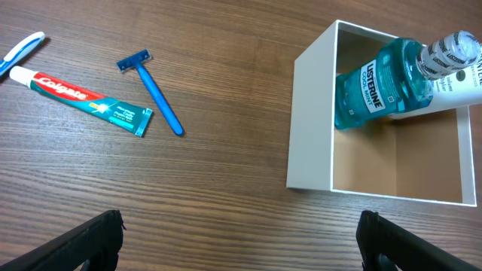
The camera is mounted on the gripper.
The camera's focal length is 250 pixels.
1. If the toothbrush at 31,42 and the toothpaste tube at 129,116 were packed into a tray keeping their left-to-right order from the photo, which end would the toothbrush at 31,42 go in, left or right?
Left.
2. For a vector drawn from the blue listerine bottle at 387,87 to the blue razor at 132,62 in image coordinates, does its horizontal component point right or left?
Left.
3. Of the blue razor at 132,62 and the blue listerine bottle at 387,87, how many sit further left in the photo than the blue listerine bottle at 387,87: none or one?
One.
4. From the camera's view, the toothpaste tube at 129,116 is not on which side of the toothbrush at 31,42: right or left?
Left.
